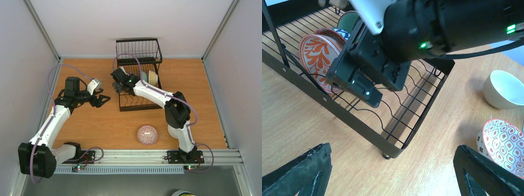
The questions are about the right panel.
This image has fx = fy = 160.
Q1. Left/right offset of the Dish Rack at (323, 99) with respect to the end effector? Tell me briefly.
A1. About 0.121 m left, I think.

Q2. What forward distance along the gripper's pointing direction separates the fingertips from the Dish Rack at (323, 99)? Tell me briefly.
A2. Around 0.172 m to go.

